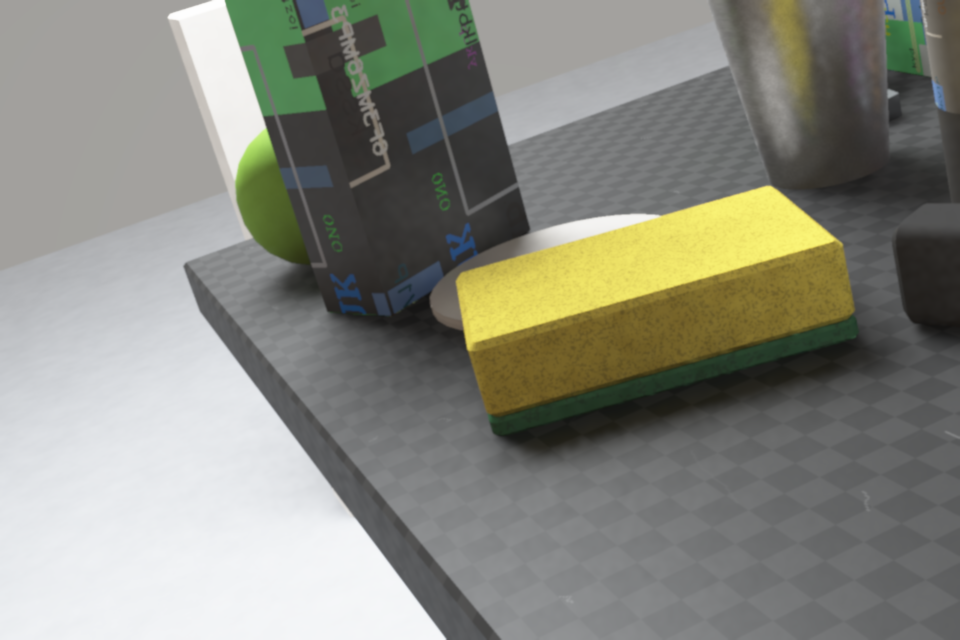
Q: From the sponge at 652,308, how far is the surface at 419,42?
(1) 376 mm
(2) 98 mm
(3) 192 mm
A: 3
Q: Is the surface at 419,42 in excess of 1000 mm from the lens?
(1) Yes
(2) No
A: 2
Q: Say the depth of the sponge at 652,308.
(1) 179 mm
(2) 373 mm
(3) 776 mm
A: 2
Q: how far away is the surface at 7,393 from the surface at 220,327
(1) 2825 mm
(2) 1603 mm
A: 1
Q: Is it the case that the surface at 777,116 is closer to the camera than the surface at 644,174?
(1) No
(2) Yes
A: 2
